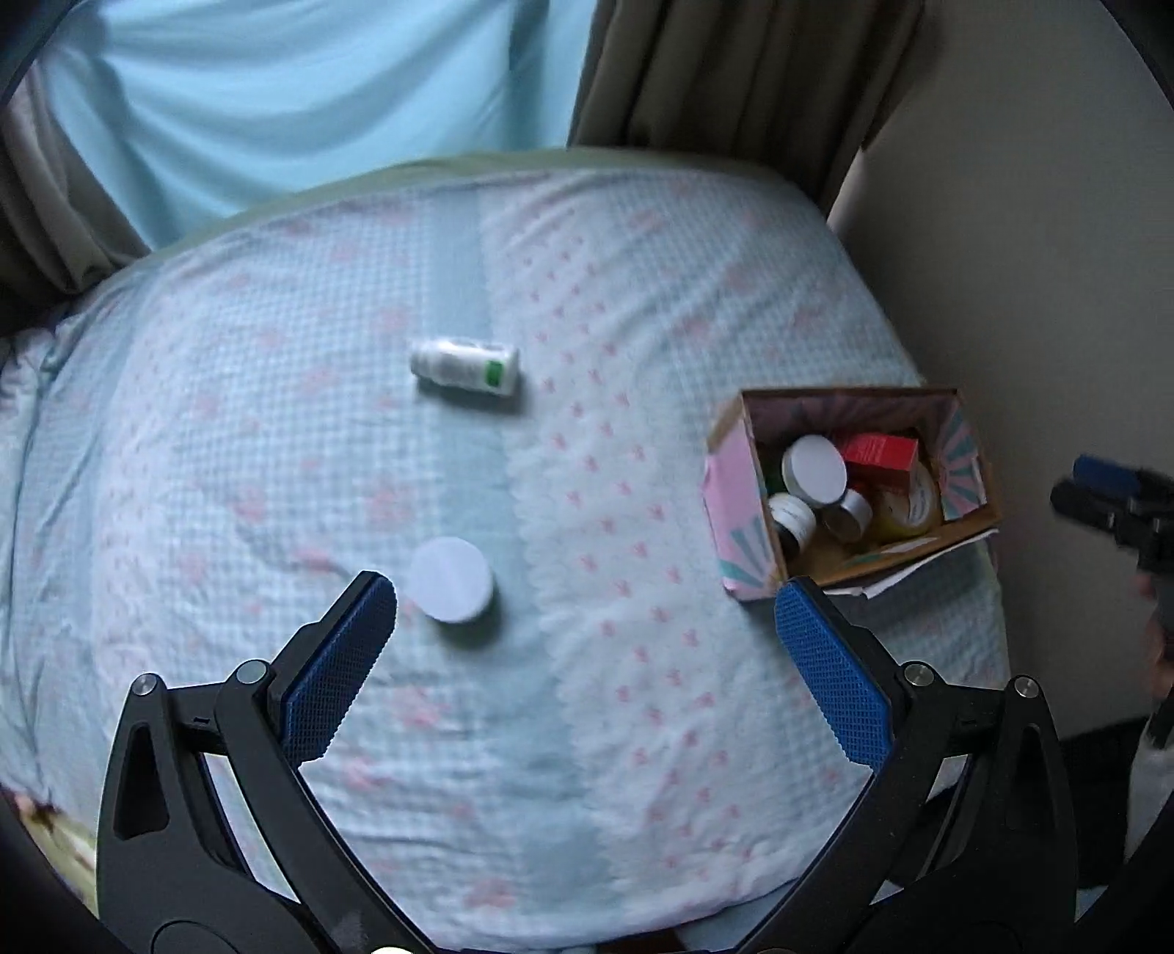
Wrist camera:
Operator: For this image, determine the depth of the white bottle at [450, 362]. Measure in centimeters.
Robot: 43.6 centimeters
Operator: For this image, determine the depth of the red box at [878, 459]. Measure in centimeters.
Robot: 39.6 centimeters
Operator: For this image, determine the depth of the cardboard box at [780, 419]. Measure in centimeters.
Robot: 41.2 centimeters
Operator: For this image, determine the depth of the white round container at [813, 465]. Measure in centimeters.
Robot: 40.4 centimeters
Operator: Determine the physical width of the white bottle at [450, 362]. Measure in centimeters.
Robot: 5.0 centimeters
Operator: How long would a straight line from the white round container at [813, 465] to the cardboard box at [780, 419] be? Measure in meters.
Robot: 0.057 meters
